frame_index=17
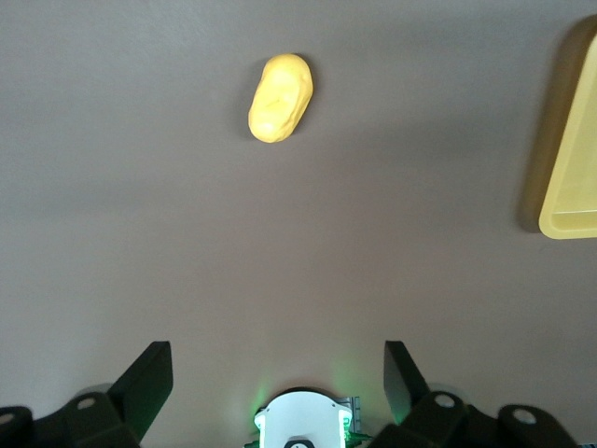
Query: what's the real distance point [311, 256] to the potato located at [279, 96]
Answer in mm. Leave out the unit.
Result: 229
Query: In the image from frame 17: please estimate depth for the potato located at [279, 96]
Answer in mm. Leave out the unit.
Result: 371
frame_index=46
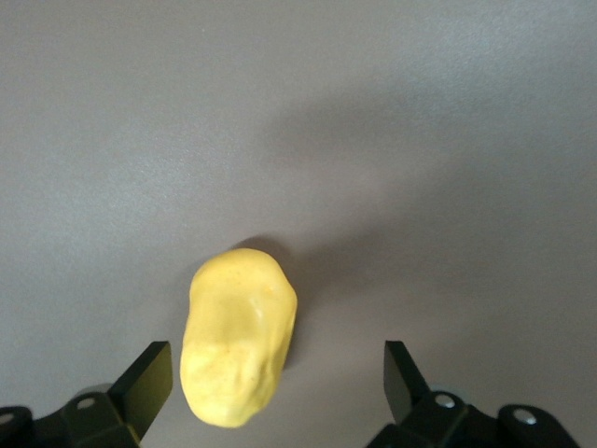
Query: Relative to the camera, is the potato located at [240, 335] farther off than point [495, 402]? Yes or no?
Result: No
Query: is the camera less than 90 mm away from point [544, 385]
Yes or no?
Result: No
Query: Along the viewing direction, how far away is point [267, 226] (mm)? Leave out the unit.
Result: 213
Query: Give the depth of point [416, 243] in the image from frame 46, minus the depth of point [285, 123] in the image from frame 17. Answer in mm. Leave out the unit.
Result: -167
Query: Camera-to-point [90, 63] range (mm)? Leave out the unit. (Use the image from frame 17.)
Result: 398
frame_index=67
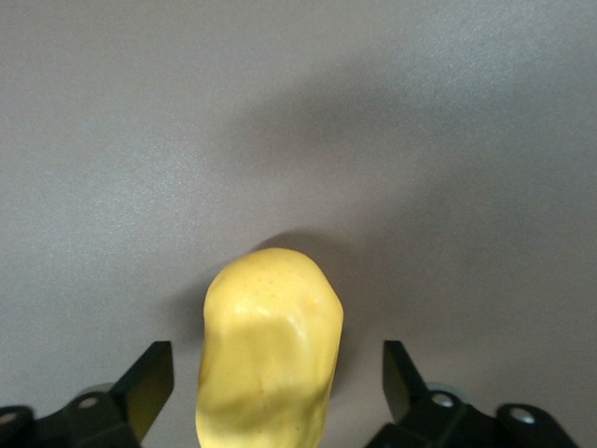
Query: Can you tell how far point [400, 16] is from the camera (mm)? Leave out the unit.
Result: 150
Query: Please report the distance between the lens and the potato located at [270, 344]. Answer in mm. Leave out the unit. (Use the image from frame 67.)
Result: 130
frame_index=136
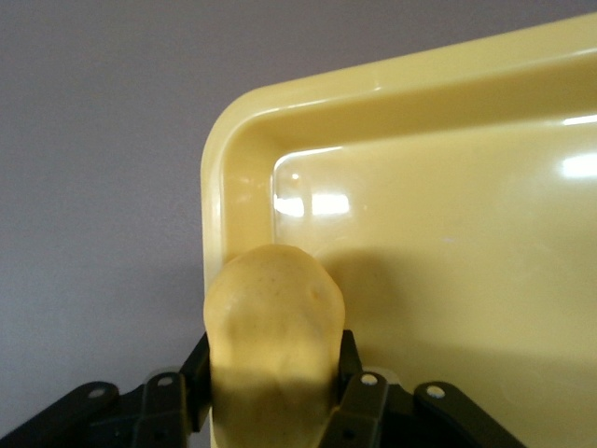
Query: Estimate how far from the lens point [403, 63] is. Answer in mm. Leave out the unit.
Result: 137
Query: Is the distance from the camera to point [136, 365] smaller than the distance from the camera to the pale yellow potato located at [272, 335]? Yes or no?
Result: No
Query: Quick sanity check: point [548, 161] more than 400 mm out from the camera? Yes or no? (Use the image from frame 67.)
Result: No
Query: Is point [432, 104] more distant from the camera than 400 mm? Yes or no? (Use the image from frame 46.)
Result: No
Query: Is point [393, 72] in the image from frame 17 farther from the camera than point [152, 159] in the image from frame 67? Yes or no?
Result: Yes
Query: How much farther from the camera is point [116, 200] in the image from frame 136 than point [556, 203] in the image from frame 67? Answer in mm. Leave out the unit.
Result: 97
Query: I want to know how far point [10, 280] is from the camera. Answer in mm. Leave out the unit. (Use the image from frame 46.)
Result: 219
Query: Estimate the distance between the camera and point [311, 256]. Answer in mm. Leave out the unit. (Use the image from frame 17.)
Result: 514
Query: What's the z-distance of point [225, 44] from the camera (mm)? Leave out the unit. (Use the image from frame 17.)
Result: 387
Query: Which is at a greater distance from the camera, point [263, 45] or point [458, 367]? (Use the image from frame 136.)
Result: point [263, 45]
